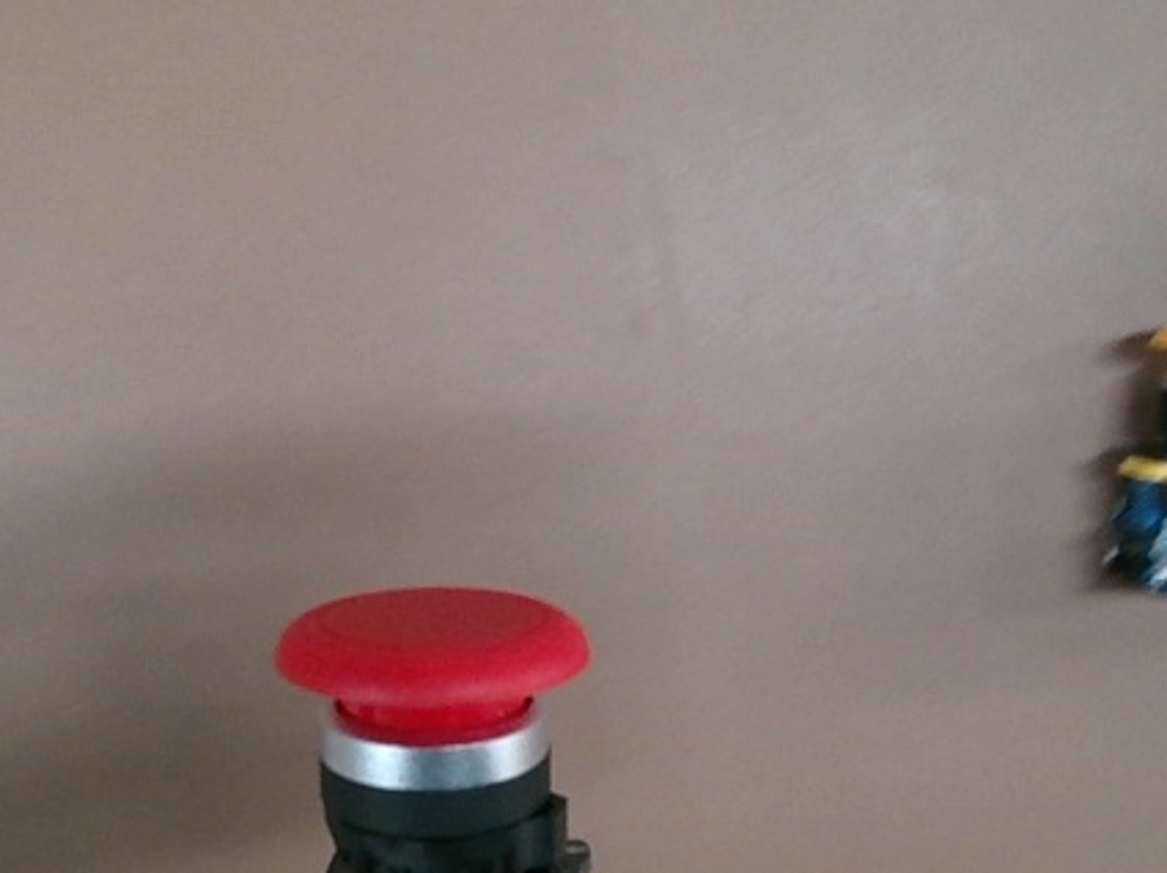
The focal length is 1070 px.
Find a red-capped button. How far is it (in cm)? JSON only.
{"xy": [426, 665], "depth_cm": 12.5}
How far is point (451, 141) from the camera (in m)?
0.301
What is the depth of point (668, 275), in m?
0.310
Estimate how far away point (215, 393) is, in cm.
31.3
